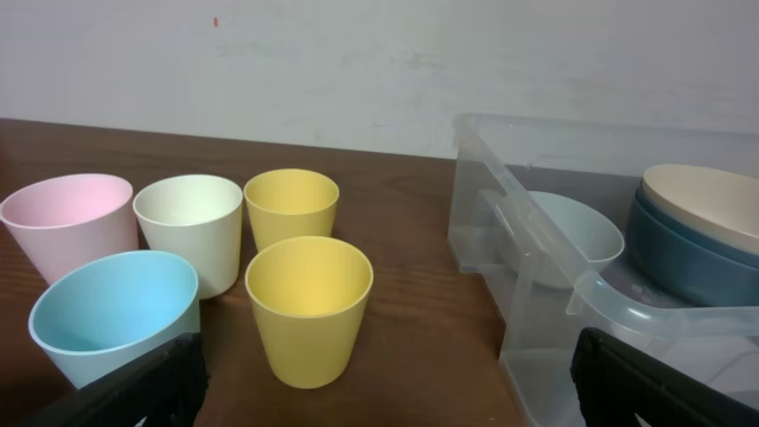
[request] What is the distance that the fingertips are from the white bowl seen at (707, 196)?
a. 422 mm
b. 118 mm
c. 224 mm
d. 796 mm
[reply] a
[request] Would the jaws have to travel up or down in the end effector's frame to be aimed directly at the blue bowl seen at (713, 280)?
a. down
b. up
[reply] a
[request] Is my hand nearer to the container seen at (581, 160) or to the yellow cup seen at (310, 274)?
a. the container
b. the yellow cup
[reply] b
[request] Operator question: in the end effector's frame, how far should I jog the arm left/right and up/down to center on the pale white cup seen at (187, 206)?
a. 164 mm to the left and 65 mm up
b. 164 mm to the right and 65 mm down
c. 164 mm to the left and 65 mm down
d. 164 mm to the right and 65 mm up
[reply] c
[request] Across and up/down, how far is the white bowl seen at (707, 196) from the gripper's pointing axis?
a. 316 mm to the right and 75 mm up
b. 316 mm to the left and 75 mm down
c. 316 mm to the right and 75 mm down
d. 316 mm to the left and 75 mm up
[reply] c
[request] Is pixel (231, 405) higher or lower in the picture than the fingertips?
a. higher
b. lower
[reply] b
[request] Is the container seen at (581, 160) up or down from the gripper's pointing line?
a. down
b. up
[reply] a
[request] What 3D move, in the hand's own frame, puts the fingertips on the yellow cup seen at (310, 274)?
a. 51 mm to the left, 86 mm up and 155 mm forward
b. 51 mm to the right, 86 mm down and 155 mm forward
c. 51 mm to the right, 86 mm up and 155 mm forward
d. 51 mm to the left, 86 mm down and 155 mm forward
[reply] d
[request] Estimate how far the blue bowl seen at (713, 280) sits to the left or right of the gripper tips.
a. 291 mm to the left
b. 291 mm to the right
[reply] b
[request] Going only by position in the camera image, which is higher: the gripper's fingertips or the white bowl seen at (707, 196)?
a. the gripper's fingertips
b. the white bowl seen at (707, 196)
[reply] b
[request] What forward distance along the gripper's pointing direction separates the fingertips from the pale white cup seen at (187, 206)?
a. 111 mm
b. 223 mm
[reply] b
